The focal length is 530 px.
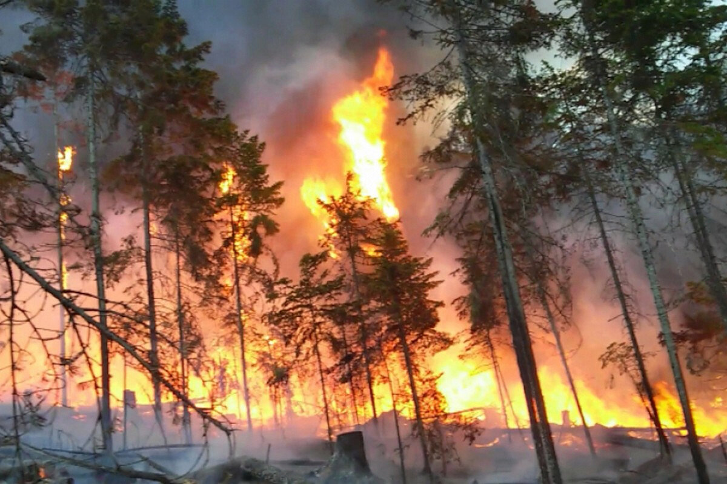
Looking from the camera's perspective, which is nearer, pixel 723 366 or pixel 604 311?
pixel 723 366

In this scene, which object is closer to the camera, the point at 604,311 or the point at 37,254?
the point at 37,254

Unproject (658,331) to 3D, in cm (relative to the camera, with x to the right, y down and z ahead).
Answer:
(1831, 557, 3303)

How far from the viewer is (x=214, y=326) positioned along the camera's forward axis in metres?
33.2

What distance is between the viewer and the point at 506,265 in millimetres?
13719

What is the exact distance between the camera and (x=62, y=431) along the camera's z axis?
2639 millimetres

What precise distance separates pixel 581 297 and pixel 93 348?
126ft

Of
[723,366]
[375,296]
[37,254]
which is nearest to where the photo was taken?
[37,254]

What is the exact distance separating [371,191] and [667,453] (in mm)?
23882

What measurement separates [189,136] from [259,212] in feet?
26.7

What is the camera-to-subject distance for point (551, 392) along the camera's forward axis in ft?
112

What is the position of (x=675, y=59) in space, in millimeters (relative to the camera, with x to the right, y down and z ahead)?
(9025, -5287, 15367)

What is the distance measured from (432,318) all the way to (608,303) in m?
18.6

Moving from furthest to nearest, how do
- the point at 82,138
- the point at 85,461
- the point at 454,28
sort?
the point at 82,138, the point at 454,28, the point at 85,461

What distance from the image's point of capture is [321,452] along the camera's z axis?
2641 cm

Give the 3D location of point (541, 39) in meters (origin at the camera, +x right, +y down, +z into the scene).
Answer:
(4.86, -5.53, 14.54)

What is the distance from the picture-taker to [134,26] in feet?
44.7

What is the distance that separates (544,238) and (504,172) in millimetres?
2155

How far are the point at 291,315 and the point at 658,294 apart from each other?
14814mm

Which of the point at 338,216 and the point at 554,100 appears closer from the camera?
the point at 554,100

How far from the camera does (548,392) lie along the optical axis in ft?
113

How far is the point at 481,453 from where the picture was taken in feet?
91.9

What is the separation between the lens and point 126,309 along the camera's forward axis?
2412 millimetres
